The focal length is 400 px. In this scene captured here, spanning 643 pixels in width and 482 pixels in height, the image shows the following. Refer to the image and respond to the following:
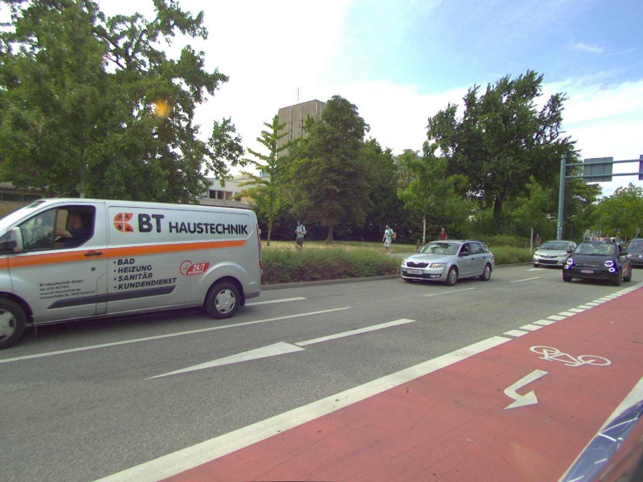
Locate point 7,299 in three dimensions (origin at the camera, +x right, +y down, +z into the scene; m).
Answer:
(-3.96, 0.71, 4.75)

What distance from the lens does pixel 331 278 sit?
12590 mm

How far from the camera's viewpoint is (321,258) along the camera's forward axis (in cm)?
1306

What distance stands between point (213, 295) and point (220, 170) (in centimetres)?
1562

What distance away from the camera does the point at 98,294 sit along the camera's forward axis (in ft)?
18.1

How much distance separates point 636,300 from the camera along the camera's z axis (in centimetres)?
1064

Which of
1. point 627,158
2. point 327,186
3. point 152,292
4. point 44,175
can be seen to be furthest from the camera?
point 627,158

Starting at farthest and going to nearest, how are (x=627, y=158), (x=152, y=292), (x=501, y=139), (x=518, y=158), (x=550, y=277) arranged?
(x=501, y=139) > (x=518, y=158) > (x=627, y=158) > (x=550, y=277) > (x=152, y=292)

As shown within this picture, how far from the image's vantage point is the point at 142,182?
558 inches

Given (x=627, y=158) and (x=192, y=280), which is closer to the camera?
(x=192, y=280)

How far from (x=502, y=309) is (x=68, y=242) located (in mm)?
8277

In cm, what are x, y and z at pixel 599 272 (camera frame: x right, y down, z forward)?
(972, 107, 1481)

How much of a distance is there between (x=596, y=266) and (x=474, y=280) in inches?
173

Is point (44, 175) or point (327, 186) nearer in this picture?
point (44, 175)

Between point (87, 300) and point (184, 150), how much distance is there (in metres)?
14.9

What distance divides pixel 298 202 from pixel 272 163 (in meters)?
5.45

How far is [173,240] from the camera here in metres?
6.30

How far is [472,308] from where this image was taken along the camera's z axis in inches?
345

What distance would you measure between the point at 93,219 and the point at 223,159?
1591cm

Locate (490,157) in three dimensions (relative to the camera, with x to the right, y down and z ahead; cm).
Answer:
(1796, -863, 4419)

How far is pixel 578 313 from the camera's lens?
8.64 meters

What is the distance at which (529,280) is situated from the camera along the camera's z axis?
14899 millimetres

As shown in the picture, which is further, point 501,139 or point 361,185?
point 501,139
